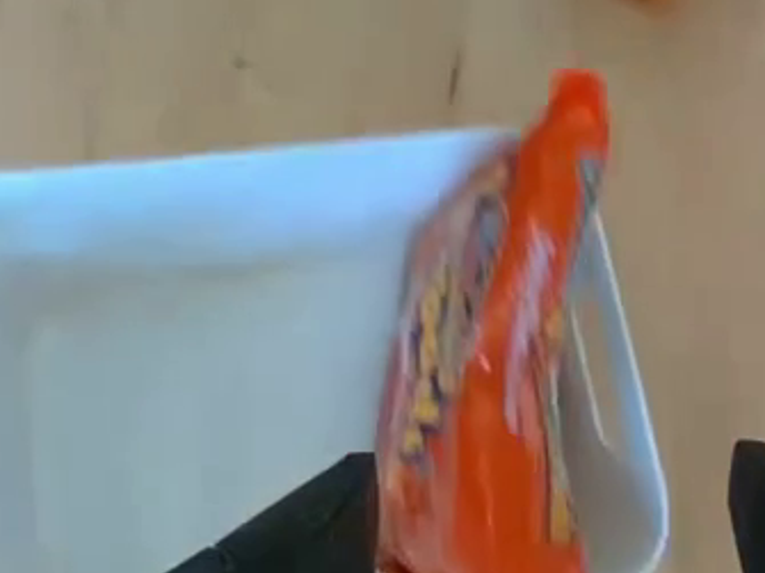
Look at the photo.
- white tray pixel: x=156, y=416
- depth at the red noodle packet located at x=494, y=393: 168 millimetres.
